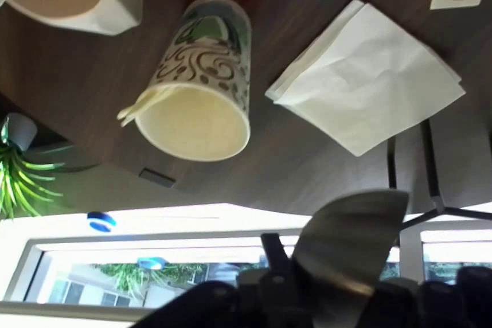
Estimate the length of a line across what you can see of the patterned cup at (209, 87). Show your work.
Physical size ≈ 12.7 cm
Endpoints: (166, 153), (251, 24)
Size in pixels = sqrt((251 - 166)^2 + (153 - 24)^2) = 154 px
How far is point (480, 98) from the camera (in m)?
0.388
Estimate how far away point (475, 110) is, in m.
0.402
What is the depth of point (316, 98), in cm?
40.9
